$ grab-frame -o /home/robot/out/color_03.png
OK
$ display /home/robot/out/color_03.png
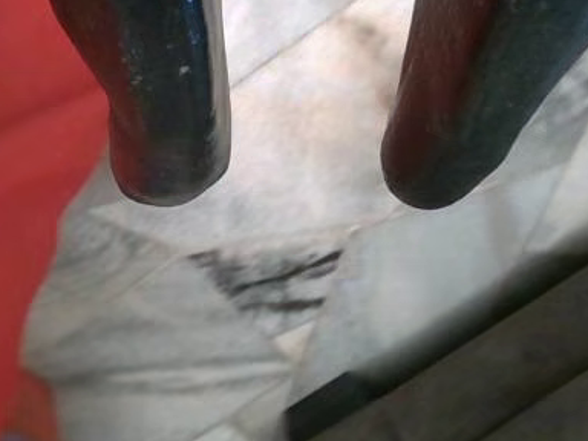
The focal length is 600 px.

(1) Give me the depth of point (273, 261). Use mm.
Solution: 787 mm
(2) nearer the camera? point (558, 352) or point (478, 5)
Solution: point (478, 5)
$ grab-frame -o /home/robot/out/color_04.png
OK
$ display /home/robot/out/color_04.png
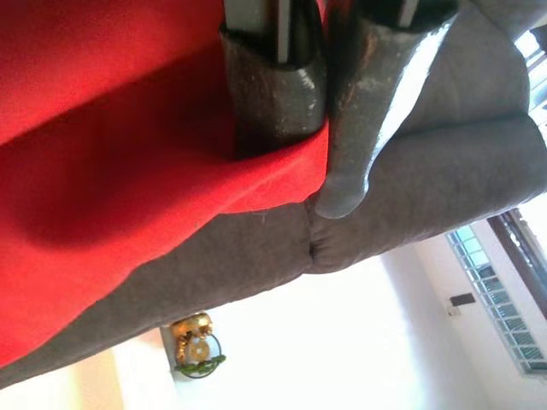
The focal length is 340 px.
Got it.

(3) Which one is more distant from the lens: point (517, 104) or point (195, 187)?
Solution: point (517, 104)
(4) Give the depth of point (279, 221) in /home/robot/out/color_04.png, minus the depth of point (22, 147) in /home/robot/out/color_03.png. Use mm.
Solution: 228 mm
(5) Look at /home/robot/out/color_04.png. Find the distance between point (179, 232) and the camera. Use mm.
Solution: 61 mm
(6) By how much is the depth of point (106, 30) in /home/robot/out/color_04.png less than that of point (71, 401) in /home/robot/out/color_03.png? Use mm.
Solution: 760 mm
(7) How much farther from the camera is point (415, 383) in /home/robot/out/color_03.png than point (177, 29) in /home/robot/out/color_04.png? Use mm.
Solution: 787 mm
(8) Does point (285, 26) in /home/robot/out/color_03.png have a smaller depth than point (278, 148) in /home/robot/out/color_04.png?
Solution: no
